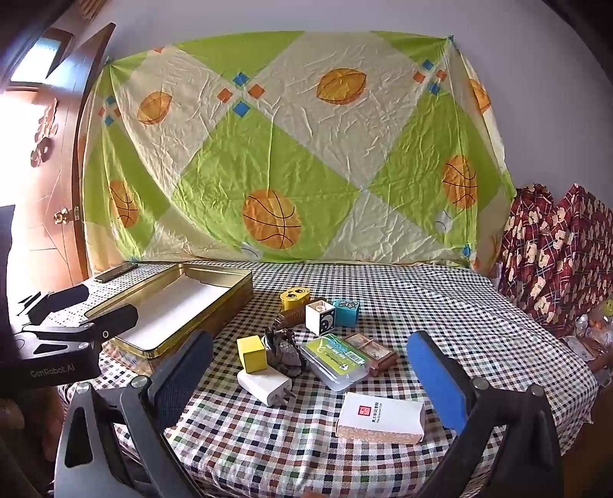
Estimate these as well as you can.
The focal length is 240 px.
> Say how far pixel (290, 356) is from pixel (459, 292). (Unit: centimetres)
43.2 centimetres
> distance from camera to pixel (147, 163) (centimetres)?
53.8 centimetres
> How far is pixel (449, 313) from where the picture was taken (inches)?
14.9 inches
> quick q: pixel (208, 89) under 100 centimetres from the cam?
yep
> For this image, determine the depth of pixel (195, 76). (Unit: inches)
18.2 inches
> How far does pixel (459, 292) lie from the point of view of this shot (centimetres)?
46.5 centimetres
